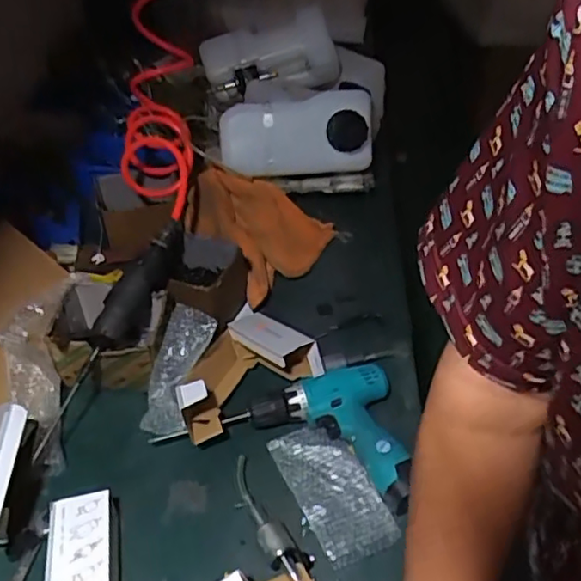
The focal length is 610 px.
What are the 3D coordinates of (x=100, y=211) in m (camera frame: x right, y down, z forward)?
(-0.312, -0.129, 1.006)

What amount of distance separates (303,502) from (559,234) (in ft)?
1.720

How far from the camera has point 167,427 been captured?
760 mm

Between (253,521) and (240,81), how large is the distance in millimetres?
833

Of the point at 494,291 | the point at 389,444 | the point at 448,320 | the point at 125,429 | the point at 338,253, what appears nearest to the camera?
the point at 494,291

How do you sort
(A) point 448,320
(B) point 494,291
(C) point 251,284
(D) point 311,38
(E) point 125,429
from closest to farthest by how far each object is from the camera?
1. (B) point 494,291
2. (A) point 448,320
3. (E) point 125,429
4. (C) point 251,284
5. (D) point 311,38

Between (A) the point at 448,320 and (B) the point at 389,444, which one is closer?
(A) the point at 448,320

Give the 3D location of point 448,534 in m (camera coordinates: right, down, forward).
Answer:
(0.106, 0.164, 0.413)

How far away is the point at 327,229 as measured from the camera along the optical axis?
41.66 inches

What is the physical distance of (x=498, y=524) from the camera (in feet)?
1.346

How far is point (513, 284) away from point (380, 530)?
1.497 ft

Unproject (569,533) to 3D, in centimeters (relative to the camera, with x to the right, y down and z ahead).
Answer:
(23.2, 20.2, 51.0)

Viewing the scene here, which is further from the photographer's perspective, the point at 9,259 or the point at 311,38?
the point at 311,38

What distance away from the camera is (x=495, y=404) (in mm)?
395

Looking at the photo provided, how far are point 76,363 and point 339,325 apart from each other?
1.218 ft

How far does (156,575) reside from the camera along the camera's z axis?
2.158 feet

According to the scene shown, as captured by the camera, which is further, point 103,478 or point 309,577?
point 103,478

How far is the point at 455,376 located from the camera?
399 mm

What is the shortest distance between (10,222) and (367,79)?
75.7 cm

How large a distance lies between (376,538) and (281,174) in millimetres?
651

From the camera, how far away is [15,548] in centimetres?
66.3

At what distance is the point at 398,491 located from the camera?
0.684 meters

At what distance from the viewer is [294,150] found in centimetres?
107.7
